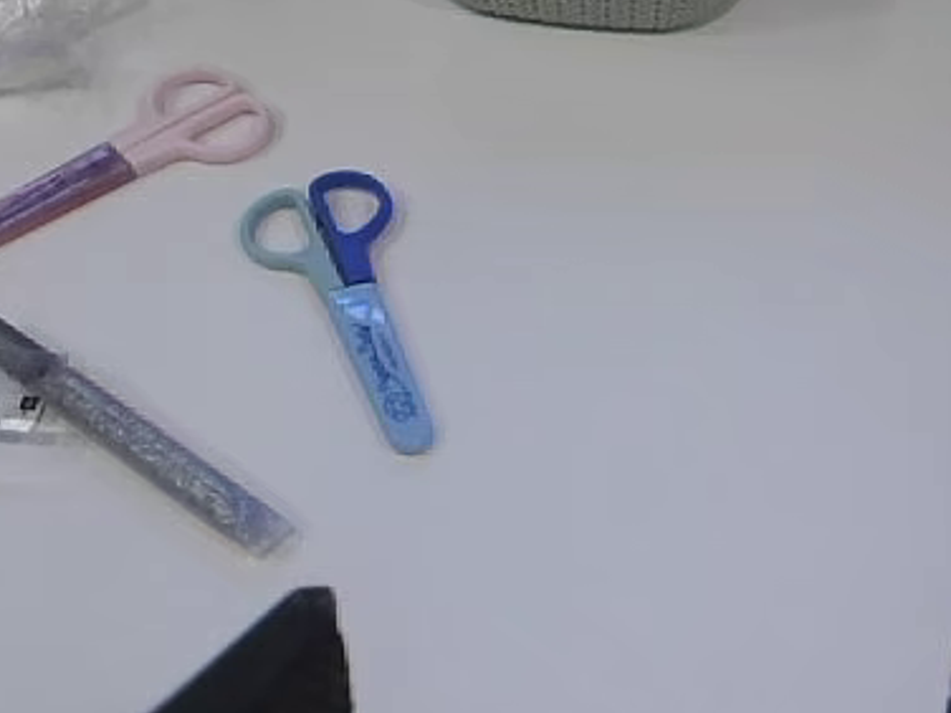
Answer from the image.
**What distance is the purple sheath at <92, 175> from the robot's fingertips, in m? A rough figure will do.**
0.39 m

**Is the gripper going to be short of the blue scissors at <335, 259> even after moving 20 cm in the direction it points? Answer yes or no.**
Yes

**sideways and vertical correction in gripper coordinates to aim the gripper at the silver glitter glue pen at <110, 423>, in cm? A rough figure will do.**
Left 16 cm, down 10 cm

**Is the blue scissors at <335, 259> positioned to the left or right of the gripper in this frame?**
Left

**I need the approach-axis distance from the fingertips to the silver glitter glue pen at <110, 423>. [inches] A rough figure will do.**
10 in

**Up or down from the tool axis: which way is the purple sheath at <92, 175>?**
Down

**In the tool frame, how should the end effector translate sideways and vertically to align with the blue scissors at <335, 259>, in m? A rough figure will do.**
Left 0.10 m, down 0.07 m

